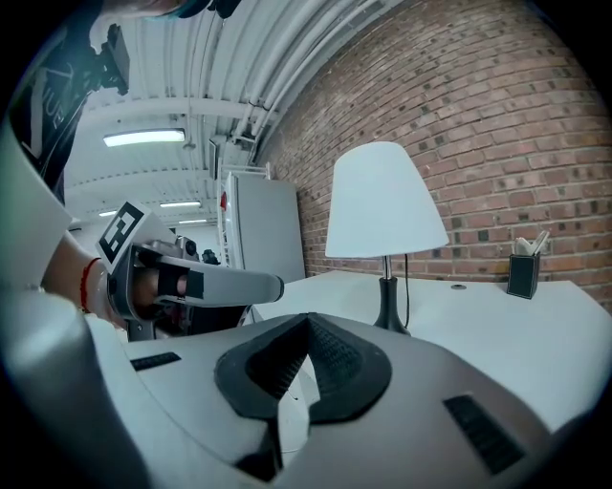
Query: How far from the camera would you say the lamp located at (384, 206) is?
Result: 16.8 centimetres
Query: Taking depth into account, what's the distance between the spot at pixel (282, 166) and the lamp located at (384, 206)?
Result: 166.3 centimetres
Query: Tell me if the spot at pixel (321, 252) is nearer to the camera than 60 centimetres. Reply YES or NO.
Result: NO
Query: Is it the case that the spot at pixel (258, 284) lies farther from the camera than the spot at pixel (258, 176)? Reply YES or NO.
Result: NO
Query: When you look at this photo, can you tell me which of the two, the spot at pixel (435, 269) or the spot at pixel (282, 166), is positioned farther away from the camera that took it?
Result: The spot at pixel (282, 166)
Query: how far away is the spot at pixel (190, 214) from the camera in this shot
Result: 421.7 centimetres
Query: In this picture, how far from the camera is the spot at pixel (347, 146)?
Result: 80.2 centimetres
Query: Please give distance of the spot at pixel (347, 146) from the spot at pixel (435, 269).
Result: 84.6 centimetres
